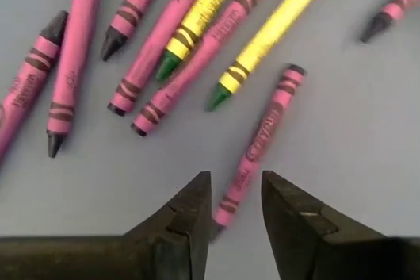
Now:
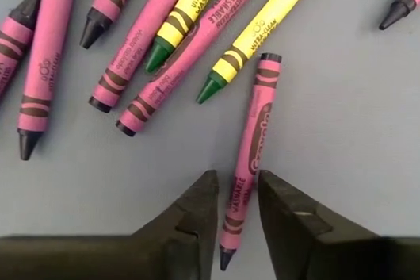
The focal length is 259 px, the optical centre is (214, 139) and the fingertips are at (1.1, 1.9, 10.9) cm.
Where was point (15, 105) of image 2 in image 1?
[44, 110]
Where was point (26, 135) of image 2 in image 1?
[53, 136]
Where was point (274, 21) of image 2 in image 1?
[272, 41]
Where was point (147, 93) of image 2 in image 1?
[157, 99]
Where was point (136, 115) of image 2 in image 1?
[148, 118]
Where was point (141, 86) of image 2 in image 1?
[152, 93]
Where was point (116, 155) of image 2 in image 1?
[130, 153]
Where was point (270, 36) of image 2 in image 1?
[271, 53]
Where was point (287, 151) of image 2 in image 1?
[286, 151]
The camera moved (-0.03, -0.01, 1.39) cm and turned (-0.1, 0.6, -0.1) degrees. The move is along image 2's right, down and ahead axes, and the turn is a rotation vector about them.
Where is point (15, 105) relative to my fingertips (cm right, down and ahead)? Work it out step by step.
Match in image 1: (44, 110)
Lens distortion: small
With the camera's turn undone = (44, 110) rotated by (0.1, -0.6, 0.1) degrees = (40, 109)
Shift in x = 40 - 15 = 25 px
Pixels from centre = 40 - 214 = -174 px
Depth = (focal length · move right - pixels from centre · move ahead) / shift = (259 · (-0.03) - (-174) · 1.39) / 25 = (-7.77 - (-241.86)) / 25 = 234.09 / 25 = 9.4 cm
Right of the camera = (x - centre x) · depth / focal length = (15 - 214) · 9.4 / 259 = -7.2 cm
Down from the camera = (y - centre y) · depth / focal length = (105 - 139) · 9.4 / 259 = -1.2 cm
From the fingertips = (right, down, depth) - fingertips = (-7.2, -1.2, 9.4) - (1.1, 1.9, 10.9) = (-8.3, -3.1, -1.5) cm
Between the fingers? no
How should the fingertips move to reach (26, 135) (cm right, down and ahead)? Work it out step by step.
Match in image 1: (53, 136)
Lens distortion: small
With the camera's turn undone = (53, 136) rotated by (0.1, -0.6, 0.1) degrees = (49, 135)
Shift in x = 49 - 26 = 23 px
Pixels from centre = 49 - 214 = -165 px
Depth = (focal length · move right - pixels from centre · move ahead) / shift = (259 · (-0.03) - (-165) · 1.39) / 23 = (-7.77 - (-229.35)) / 23 = 221.58 / 23 = 9.6 cm
Right of the camera = (x - centre x) · depth / focal length = (26 - 214) · 9.6 / 259 = -7.0 cm
Down from the camera = (y - centre y) · depth / focal length = (135 - 139) · 9.6 / 259 = -0.1 cm
From the fingertips = (right, down, depth) - fingertips = (-7.0, -0.1, 9.6) - (1.1, 1.9, 10.9) = (-8.1, -2.0, -1.3) cm
Between the fingers? no
